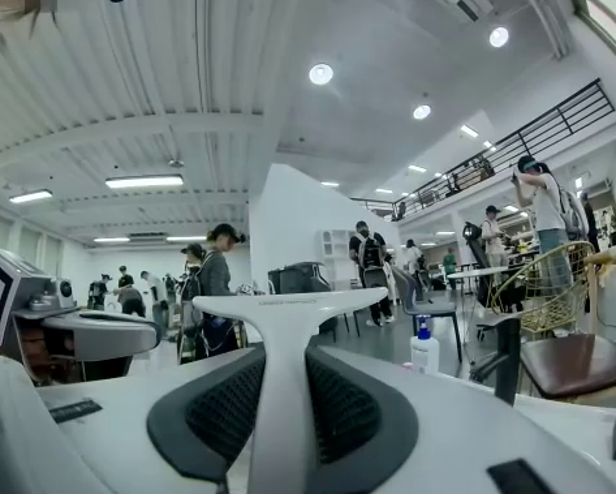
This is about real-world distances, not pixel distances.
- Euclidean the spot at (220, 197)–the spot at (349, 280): 3.07 m
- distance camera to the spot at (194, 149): 2.18 m
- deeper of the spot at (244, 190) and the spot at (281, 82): the spot at (244, 190)
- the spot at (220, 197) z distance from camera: 3.43 m
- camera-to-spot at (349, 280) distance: 4.02 m
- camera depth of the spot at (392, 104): 4.69 m
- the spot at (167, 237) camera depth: 4.48 m
